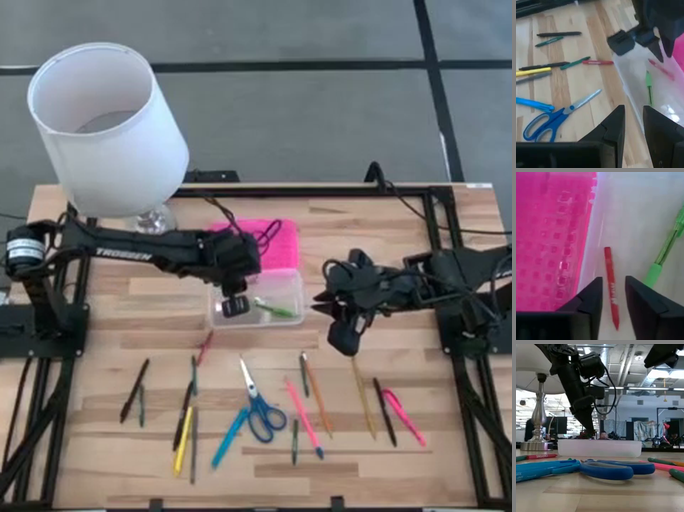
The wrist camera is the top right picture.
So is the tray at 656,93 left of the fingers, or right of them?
right
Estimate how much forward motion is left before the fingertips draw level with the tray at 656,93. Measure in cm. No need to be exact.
23
